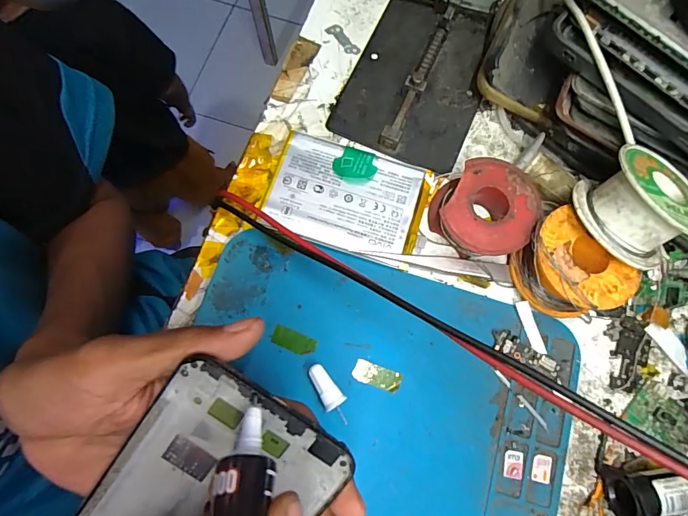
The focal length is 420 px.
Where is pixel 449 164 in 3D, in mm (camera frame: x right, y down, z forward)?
(61, -55, 244)

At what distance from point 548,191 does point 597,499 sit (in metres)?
0.155

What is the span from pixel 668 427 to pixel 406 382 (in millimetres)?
135

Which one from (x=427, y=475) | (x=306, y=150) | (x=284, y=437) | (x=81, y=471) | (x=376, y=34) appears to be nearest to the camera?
(x=284, y=437)

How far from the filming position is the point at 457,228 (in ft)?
0.693

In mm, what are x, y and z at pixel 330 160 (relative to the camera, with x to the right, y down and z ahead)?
(-8, -56, 239)

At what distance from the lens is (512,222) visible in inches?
8.33

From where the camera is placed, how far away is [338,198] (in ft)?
0.765

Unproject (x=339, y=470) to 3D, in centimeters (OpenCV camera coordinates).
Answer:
(-0.2, 7.6, 14.9)

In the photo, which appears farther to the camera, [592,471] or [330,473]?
[592,471]

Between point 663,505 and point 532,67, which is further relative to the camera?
point 532,67

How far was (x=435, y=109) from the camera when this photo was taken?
25.4cm

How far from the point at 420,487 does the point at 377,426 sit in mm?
35

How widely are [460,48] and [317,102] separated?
0.100m

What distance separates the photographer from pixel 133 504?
15.6cm

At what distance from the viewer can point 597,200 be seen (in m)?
0.200

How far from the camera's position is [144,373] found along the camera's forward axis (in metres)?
0.147

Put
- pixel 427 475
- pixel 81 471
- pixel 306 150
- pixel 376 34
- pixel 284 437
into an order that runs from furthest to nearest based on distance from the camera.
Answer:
pixel 376 34 → pixel 306 150 → pixel 427 475 → pixel 81 471 → pixel 284 437

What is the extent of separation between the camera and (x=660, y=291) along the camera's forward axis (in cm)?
22.7

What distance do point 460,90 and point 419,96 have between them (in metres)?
0.028

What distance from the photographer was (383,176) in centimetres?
23.7

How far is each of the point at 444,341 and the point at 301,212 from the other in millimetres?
103
